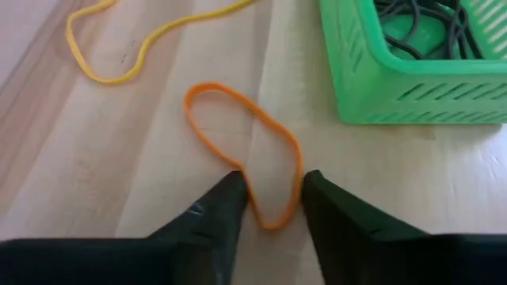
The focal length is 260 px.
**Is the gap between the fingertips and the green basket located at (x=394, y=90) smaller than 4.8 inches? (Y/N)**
Y

